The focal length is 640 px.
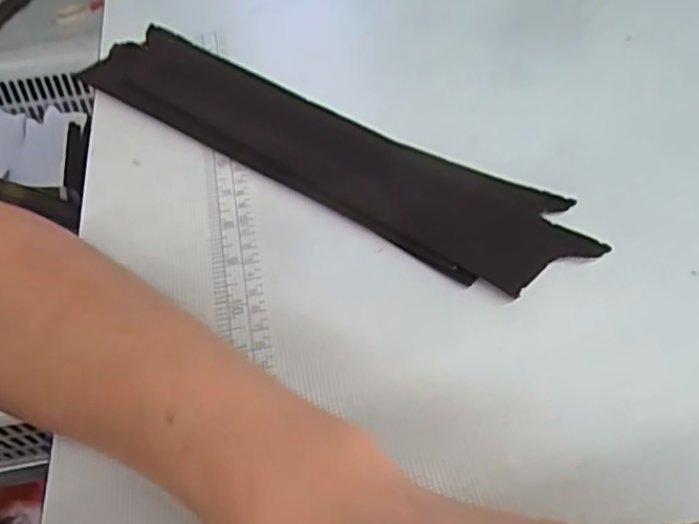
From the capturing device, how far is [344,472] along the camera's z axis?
17.8 cm

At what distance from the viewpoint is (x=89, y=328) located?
0.212 m

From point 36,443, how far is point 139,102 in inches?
10.69

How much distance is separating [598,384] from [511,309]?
4.7cm

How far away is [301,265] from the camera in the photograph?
11.50 inches

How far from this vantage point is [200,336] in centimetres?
21.7

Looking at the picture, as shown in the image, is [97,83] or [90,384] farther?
[97,83]

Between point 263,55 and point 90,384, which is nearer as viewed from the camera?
point 90,384

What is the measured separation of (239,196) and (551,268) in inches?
6.26

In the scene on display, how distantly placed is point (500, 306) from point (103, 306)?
6.32 inches

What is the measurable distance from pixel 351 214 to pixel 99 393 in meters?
0.146

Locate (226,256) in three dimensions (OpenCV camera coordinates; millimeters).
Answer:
(-59, -3, 307)

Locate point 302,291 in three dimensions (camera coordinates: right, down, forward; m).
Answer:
(-0.021, 0.013, 0.283)

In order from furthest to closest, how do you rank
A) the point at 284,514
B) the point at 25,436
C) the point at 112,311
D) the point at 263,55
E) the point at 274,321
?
the point at 263,55 → the point at 25,436 → the point at 274,321 → the point at 112,311 → the point at 284,514

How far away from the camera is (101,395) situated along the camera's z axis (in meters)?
0.198

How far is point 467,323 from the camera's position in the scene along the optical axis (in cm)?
26.5

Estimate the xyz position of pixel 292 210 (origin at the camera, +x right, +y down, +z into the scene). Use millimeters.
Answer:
(-28, -26, 315)

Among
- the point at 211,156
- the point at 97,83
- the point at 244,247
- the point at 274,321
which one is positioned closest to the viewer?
the point at 274,321

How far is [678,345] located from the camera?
25.6 centimetres

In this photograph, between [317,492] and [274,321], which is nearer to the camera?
[317,492]

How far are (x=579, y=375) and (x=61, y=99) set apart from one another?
0.644 metres

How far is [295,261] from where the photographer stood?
11.61 inches

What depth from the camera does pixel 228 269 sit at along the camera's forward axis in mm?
301
